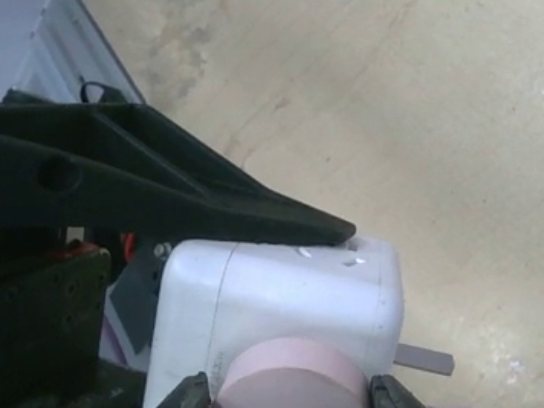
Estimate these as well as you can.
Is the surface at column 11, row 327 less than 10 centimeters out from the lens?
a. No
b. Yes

a

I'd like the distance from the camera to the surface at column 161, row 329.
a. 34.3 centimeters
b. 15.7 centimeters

b

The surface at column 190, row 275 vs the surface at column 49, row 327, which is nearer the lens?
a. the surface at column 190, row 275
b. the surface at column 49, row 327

a

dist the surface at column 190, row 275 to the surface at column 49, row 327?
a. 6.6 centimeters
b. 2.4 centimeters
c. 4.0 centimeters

a

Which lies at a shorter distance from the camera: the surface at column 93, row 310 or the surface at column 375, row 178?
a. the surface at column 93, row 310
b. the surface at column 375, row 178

a

